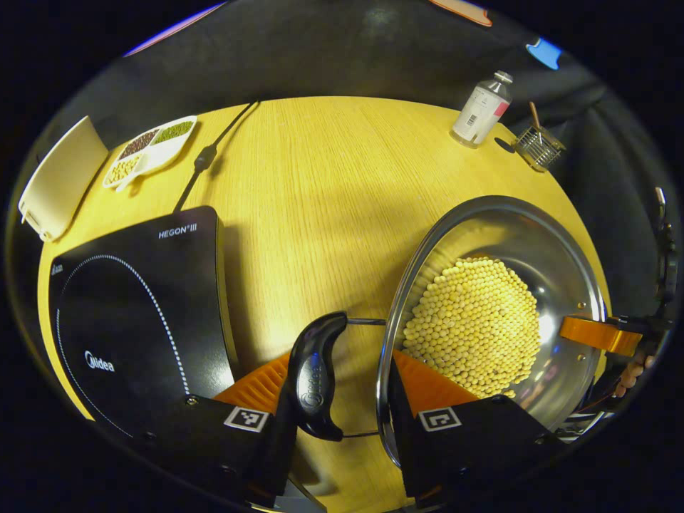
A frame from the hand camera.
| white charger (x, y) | Not visible |
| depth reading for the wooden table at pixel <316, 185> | 229 mm |
